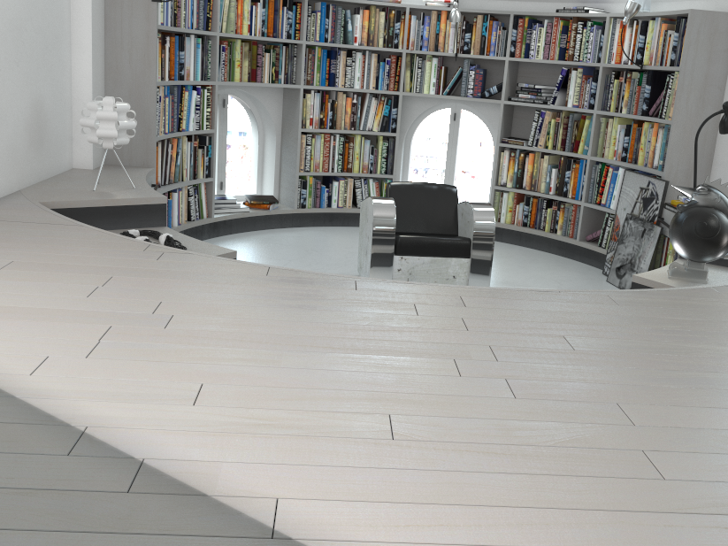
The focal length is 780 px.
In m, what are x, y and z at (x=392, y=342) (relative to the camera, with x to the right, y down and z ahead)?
(0.09, 0.21, 2.42)

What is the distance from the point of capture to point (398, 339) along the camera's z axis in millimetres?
2446

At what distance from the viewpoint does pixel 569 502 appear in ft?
5.20

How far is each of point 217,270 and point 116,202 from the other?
1.52 meters

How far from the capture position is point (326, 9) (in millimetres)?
6837

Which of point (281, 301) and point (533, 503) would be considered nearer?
point (533, 503)

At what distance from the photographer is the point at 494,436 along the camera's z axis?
1.85 meters

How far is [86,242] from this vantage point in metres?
3.34

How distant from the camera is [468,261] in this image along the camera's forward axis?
5.16m

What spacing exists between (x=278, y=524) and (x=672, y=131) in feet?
16.2

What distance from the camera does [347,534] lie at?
143 cm

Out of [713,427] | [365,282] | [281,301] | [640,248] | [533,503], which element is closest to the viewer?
[533,503]

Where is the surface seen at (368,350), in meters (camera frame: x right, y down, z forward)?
(0.01, 0.23, 2.33)

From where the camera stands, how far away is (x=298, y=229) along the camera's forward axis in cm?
712

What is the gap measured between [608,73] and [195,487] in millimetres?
5699

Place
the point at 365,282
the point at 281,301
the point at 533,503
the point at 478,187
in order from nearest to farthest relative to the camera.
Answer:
1. the point at 533,503
2. the point at 281,301
3. the point at 365,282
4. the point at 478,187

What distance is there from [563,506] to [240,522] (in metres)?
0.63

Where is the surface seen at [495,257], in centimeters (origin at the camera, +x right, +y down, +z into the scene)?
(111, -13, 660)

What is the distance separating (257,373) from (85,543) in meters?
0.80

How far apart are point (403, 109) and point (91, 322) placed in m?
5.53

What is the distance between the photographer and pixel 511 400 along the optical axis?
205cm

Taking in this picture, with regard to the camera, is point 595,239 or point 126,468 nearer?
point 126,468
